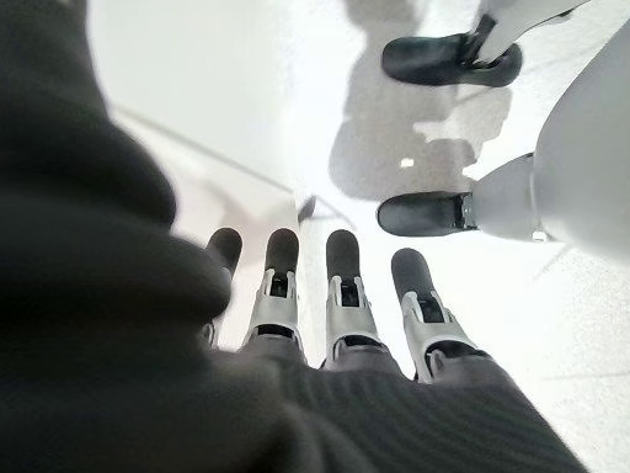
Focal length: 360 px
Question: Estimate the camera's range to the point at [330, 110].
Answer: 55.8 centimeters.

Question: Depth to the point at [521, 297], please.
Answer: 52.3 centimeters.

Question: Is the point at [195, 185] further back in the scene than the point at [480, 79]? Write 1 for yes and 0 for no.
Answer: 0

